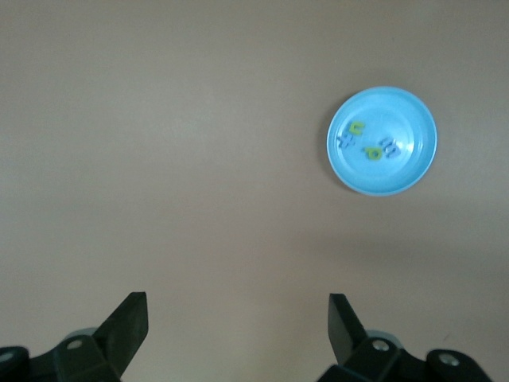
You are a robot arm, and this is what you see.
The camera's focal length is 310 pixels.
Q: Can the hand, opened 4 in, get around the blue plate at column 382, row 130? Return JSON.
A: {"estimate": false}
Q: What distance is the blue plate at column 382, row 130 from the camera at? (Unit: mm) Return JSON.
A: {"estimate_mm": 589}
